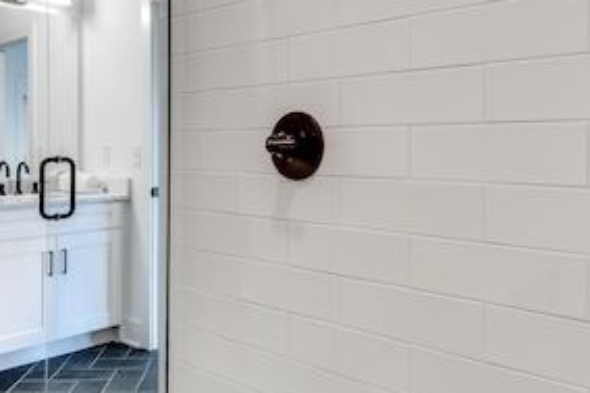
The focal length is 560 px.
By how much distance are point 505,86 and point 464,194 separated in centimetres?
21

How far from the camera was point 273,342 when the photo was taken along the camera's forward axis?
4.64ft

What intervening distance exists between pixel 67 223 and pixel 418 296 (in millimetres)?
1953

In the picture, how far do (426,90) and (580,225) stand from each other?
1.18ft

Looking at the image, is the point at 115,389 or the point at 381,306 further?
the point at 115,389

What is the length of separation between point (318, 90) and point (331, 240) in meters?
0.34

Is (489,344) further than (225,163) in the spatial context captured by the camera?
No

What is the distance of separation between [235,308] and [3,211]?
6.86 feet

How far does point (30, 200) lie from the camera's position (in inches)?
121

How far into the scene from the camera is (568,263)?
93cm

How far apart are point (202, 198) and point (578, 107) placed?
990 millimetres

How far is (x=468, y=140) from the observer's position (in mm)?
1027

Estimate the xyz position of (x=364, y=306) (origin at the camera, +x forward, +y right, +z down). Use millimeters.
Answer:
(1218, 146, 227)

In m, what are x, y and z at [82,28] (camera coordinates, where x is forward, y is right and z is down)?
(2.67, -1.05, -0.84)

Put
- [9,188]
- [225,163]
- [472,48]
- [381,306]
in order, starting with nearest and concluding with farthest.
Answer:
[472,48], [381,306], [225,163], [9,188]

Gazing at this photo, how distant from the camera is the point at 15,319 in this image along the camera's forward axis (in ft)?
10.1

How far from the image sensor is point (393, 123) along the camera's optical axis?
1134mm

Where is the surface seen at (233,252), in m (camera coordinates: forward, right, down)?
(1.49, -0.16, 0.14)

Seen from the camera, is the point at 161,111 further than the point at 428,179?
Yes

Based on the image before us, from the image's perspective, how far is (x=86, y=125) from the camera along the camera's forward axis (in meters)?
2.69

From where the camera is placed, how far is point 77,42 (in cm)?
267

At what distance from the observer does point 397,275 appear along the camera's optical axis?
45.4 inches

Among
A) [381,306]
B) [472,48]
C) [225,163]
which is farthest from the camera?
[225,163]
